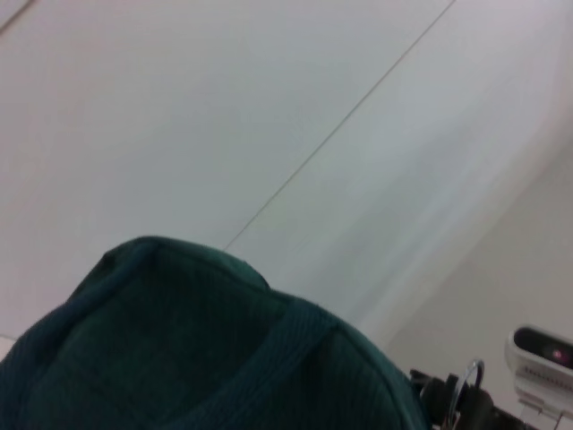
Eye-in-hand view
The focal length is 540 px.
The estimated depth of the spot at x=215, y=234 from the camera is 609 mm.
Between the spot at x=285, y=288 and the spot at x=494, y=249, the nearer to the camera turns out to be the spot at x=285, y=288.
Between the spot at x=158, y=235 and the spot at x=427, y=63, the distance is 426 mm.
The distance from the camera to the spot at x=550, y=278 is 1546 mm.
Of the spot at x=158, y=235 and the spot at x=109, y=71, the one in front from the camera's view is the spot at x=109, y=71.
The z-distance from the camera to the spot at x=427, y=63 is 727 mm.
